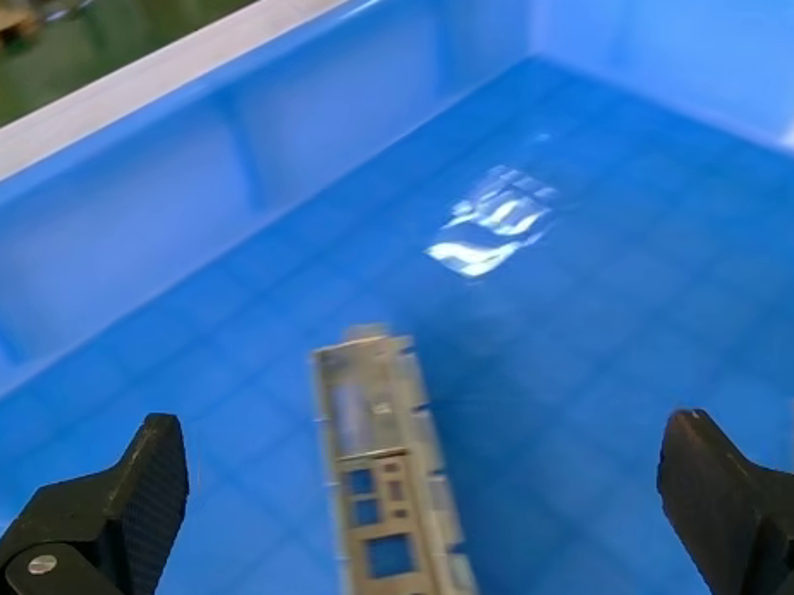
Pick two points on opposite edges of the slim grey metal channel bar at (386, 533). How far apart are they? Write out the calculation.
True size ≈ 3.8 cm
Opposite edges: (338, 540), (458, 523)
Size in the image = √((458 − 338)² + (540 − 523)²) = 121 px
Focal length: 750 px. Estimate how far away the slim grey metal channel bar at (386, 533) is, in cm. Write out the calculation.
Depth = focal length × true size ÷ size in the image = 750 × 3.8 ÷ 121 = 23.6 cm
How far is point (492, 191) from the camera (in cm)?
36.4
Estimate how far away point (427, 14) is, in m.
0.369
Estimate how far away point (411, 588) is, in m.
0.228
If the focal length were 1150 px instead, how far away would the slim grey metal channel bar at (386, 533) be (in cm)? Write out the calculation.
Depth = focal length × true size ÷ size in the image = 1150 × 3.8 ÷ 121 = 36.1 cm
